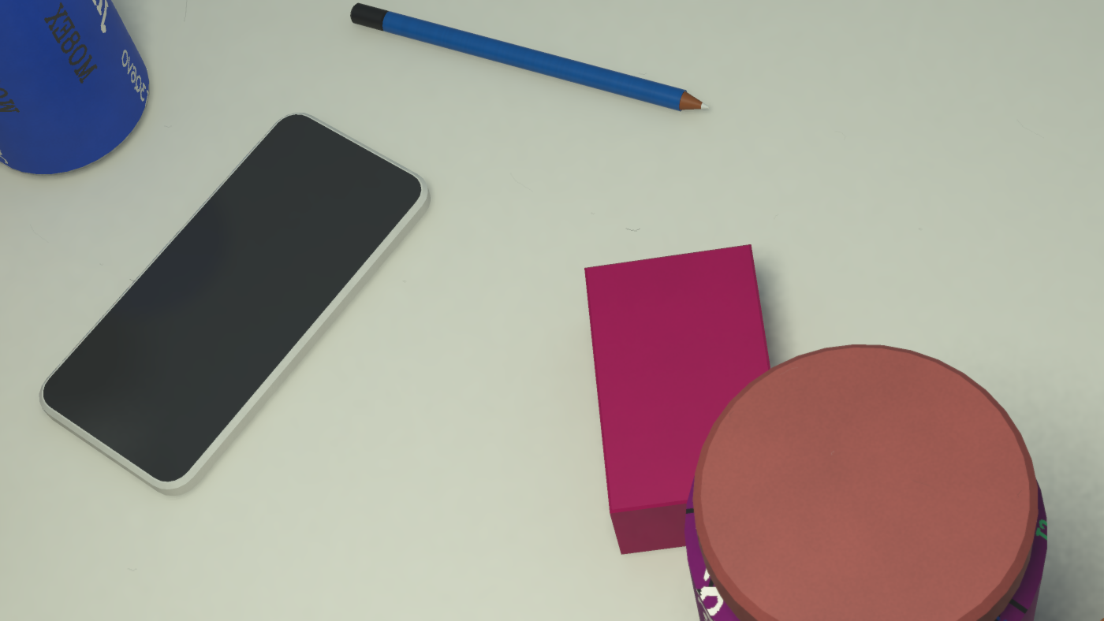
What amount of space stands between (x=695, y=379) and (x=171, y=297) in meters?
0.191

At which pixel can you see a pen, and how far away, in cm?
(525,58), 71.1 cm

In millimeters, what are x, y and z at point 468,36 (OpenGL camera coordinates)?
(-31, 100, -719)

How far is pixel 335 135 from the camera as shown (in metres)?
0.704

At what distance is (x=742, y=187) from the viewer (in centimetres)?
67.9

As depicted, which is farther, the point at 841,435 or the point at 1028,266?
the point at 1028,266

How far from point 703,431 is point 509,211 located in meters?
0.130

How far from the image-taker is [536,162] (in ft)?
2.283

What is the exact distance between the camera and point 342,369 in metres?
0.665

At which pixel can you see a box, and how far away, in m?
(668, 377), 0.608 m

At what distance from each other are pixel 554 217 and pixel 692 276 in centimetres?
7.6

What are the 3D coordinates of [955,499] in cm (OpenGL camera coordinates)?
(9.1, -4.3, -44.6)

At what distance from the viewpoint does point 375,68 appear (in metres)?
0.727

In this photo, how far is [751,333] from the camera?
612 mm

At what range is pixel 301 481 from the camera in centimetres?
64.6

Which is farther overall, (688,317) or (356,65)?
(356,65)

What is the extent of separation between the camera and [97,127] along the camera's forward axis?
70.6cm

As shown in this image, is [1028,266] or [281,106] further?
[281,106]

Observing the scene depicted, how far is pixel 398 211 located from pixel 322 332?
50mm
